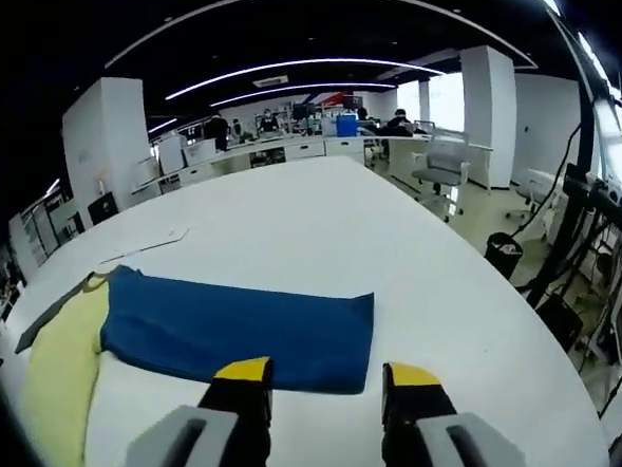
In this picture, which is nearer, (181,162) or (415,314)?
(415,314)

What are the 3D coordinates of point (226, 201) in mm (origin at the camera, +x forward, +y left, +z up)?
(530, 212, 84)

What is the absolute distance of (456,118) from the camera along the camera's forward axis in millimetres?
3323

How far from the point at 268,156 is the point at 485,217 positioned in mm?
4030

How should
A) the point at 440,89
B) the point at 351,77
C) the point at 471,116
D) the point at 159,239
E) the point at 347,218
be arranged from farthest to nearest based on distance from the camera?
1. the point at 351,77
2. the point at 440,89
3. the point at 471,116
4. the point at 159,239
5. the point at 347,218

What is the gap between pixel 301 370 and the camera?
132 millimetres

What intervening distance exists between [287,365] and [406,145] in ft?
9.569

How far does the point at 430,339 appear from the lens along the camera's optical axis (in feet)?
0.446

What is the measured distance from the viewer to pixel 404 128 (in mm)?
2166

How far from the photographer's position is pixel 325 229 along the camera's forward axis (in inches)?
12.38

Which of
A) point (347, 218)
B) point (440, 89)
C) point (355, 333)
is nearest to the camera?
point (355, 333)

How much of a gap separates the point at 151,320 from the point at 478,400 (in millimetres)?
304

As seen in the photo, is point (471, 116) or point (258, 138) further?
point (258, 138)

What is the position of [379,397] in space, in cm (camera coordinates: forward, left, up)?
(10.5, -4.2, -10.1)

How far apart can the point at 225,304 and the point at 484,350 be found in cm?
23.4

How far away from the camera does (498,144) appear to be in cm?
236.7

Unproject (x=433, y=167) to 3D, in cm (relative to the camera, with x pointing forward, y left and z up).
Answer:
(208.4, -130.4, 75.0)

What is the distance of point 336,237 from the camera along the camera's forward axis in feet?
0.963

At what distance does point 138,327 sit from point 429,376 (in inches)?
10.56

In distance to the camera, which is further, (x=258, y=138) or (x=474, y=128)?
(x=258, y=138)

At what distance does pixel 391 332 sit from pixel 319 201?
1.023 ft

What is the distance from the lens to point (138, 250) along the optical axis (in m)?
0.367

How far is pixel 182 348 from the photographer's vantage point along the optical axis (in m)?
0.154
